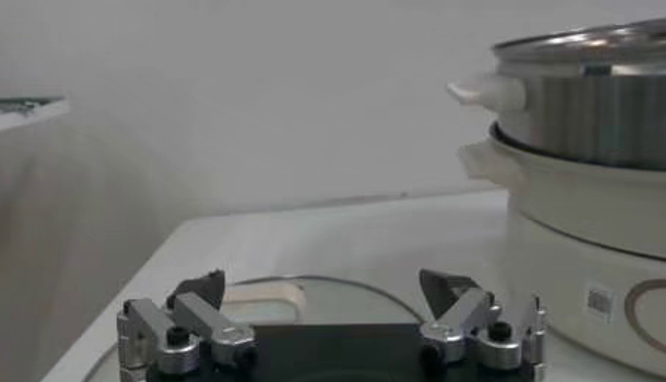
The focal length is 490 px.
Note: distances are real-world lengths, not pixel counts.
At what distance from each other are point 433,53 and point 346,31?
0.12m

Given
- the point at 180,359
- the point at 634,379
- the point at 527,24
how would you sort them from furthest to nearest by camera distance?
the point at 527,24, the point at 634,379, the point at 180,359

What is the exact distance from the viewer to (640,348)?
0.33 meters

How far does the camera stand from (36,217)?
0.79m

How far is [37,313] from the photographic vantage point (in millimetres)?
842

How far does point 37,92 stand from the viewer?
28.32 inches

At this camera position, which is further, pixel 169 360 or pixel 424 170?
pixel 424 170

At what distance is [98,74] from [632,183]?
0.69 meters

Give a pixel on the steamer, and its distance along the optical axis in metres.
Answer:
[649,111], 0.282 metres

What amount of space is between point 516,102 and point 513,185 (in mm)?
64

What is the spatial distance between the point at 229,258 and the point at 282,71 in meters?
0.28

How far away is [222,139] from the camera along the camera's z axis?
728 millimetres

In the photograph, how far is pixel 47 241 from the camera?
0.80 metres

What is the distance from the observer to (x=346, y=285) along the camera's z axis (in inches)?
19.73

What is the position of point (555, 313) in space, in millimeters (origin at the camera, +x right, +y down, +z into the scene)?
(164, 90, 374)

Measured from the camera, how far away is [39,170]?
2.489 feet

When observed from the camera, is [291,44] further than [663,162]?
Yes

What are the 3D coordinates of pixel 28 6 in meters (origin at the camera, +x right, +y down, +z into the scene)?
(-0.458, -0.277, 0.680)
